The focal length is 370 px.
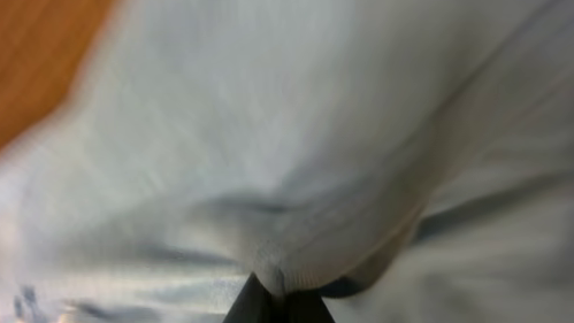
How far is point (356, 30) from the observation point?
4.06 inches

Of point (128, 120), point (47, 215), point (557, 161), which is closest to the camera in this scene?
point (557, 161)

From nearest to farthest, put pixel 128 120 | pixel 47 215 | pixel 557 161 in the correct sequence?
pixel 557 161
pixel 128 120
pixel 47 215

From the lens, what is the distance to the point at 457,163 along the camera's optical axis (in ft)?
0.34

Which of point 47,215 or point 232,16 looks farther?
point 47,215

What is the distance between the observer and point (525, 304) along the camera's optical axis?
0.350ft

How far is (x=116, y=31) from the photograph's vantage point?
0.13 m

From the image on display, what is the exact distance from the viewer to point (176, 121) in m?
0.13

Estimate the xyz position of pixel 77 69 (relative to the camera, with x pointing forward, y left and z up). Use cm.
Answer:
(13.7, 7.9, 3.5)

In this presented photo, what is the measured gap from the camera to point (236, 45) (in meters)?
0.12

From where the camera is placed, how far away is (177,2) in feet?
0.39

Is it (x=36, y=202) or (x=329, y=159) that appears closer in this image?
(x=329, y=159)

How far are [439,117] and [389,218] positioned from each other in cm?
3.2

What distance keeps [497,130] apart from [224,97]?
8.0cm

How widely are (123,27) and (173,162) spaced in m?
0.05

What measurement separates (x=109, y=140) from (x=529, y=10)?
0.461 feet

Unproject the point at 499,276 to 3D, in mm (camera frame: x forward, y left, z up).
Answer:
(107, -60, -33)

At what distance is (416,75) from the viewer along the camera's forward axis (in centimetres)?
10.2

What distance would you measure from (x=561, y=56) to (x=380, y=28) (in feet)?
0.14

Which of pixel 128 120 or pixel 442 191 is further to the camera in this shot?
pixel 128 120

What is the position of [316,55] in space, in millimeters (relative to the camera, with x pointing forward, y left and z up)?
(108, -9, 31)

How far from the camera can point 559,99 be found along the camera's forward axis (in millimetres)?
93

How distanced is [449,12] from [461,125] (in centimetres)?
3.0
